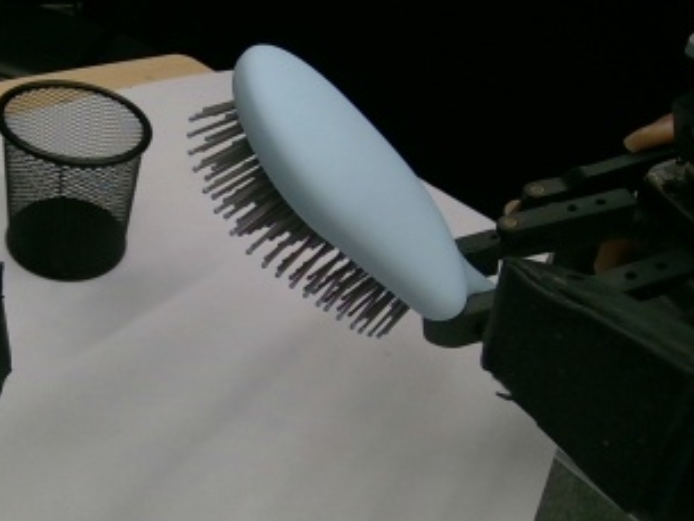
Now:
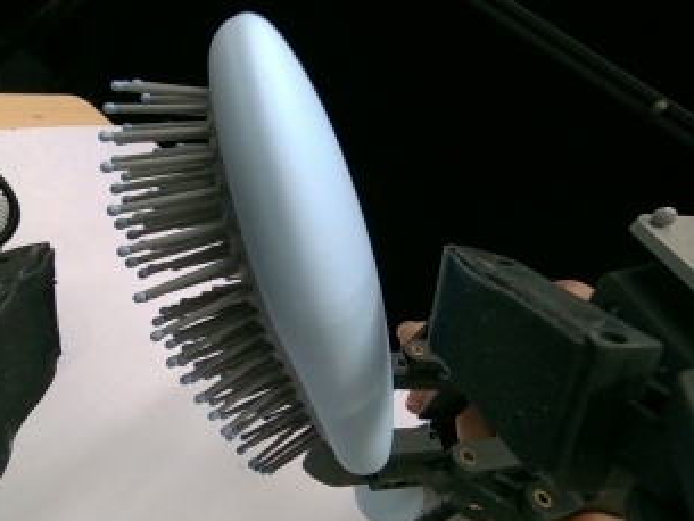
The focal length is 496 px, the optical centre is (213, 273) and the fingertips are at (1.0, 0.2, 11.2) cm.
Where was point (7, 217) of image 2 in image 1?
[142, 133]
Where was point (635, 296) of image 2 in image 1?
out of view
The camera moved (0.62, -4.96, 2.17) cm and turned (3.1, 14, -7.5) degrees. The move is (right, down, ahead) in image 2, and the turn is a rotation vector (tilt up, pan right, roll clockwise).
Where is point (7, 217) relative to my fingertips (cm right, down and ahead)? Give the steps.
In image 1: (142, 133)
Lens distortion: small
With the camera's turn undone = (142, 133) rotated by (-3.1, -14, 7.5) degrees = (32, 137)
Parallax in y = 137 - 217 = -80 px
Pixels from centre = 137 - 273 = -136 px
Depth = (focal length * move down - pixels from centre * move ahead) / parallax = (496 * (-4.96) - (-136) * 2.17) / (-80) = (-2460.16 - (-295.12)) / (-80) = -2165.04 / (-80) = 27.1 cm
Right of the camera = (x - centre x) * depth / focal length = (7 - 213) * 27.1 / 496 = -11.3 cm
Down from the camera = (y - centre y) * depth / focal length = (217 - 273) * 27.1 / 496 = -3.1 cm
From the fingertips = (right, down, depth) - fingertips = (-11.3, -3.1, 27.1) - (1.0, 0.2, 11.2) = (-12.3, -3.3, 15.9) cm
Between the fingers? no
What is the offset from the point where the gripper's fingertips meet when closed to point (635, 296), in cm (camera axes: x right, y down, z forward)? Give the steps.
In image 1: out of view, so can't triangulate
Depth ~ 15.6 cm
Right of the camera ~ 13.5 cm
Down from the camera ~ 0.7 cm
From the fingertips = (right, down, depth) - fingertips = (13.5, 0.7, 15.6) - (1.0, 0.2, 11.2) = (12.5, 0.5, 4.4) cm
Between the fingers? no
